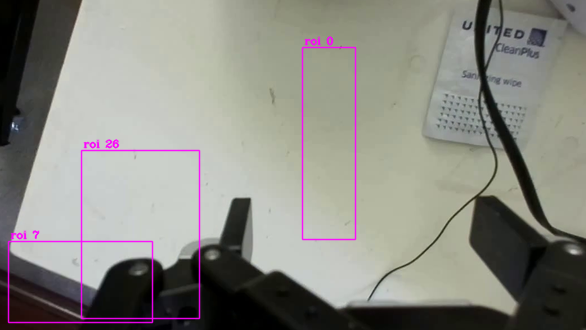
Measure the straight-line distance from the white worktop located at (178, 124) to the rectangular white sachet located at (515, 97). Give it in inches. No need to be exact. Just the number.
8

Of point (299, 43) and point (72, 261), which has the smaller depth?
point (299, 43)

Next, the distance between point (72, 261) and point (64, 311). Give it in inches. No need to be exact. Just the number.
32

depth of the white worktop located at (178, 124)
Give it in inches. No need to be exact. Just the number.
10

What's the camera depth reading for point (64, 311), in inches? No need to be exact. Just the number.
38

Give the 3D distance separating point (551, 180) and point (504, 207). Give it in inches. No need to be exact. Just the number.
6

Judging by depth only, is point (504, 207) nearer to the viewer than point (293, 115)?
Yes.

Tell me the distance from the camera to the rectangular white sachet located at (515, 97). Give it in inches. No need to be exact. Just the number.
10

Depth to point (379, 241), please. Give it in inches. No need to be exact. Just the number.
11

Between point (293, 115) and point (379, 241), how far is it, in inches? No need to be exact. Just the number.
4

